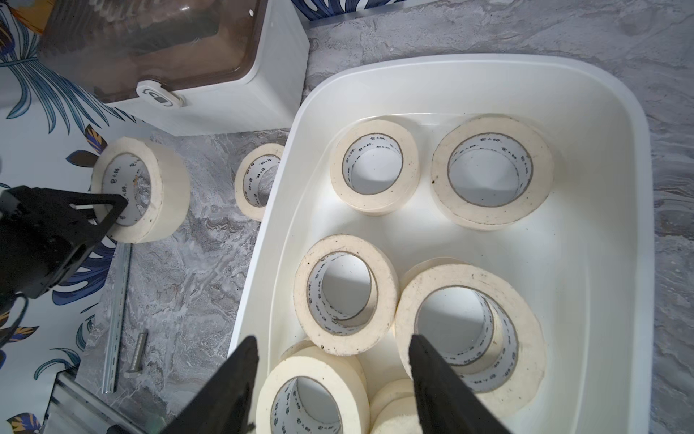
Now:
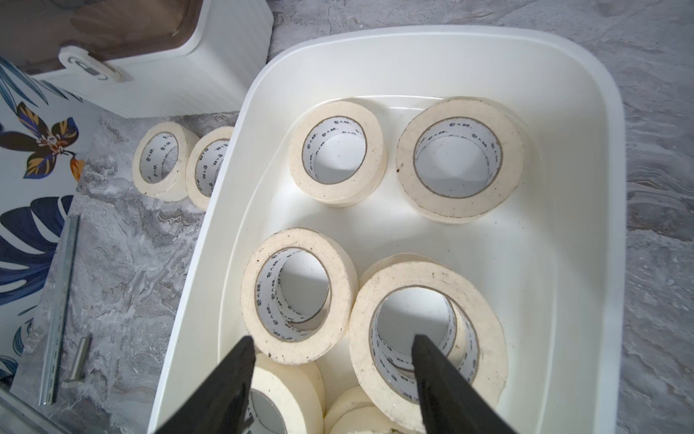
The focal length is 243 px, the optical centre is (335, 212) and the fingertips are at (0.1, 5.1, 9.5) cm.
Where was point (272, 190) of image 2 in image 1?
[313, 200]
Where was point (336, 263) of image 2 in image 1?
[381, 265]
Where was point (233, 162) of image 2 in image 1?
[284, 176]
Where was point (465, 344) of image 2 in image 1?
[502, 340]
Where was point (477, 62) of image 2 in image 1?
[507, 85]
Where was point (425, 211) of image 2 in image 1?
[460, 219]
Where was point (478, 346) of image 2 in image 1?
[516, 340]
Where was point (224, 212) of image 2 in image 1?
[276, 221]
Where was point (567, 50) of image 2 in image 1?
[593, 75]
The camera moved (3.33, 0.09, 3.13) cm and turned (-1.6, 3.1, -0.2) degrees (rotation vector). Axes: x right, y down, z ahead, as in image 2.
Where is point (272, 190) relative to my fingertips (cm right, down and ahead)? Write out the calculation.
Match in image 1: (313, 200)
Lens distortion: small
Without the rotation = (313, 200) rotated by (1.6, -3.1, 0.2) degrees = (300, 193)
Parallax in x = 300 - 272 = 28 px
Pixels from centre = 300 - 335 = -35 px
Depth = (focal length * move right - pixels from centre * move ahead) / parallax = (243 * 3.33 - (-35) * 3.13) / 28 = (809.19 - (-109.55)) / 28 = 918.74 / 28 = 32.8 cm
Right of the camera ≈ -8.6 cm
Down from the camera ≈ -2.7 cm
Offset = (right, down, depth) - fingertips = (-8.6, -2.7, 32.8) - (0.1, 5.1, 9.5) = (-8.7, -7.8, 23.3) cm
Between the fingers? no
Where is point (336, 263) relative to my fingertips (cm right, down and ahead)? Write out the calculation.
Match in image 1: (381, 265)
Lens distortion: small
Without the rotation = (381, 265) rotated by (1.6, -3.1, 0.2) degrees = (367, 258)
Parallax in x = 367 - 336 = 31 px
Pixels from centre = 367 - 335 = 32 px
Depth = (focal length * move right - pixels from centre * move ahead) / parallax = (243 * 3.33 - 32 * 3.13) / 31 = (809.19 - 100.16) / 31 = 709.03 / 31 = 22.9 cm
Right of the camera ≈ 0.0 cm
Down from the camera ≈ 4.5 cm
Offset = (right, down, depth) - fingertips = (0.0, 4.5, 22.9) - (0.1, 5.1, 9.5) = (-0.1, -0.6, 13.4) cm
Between the fingers? no
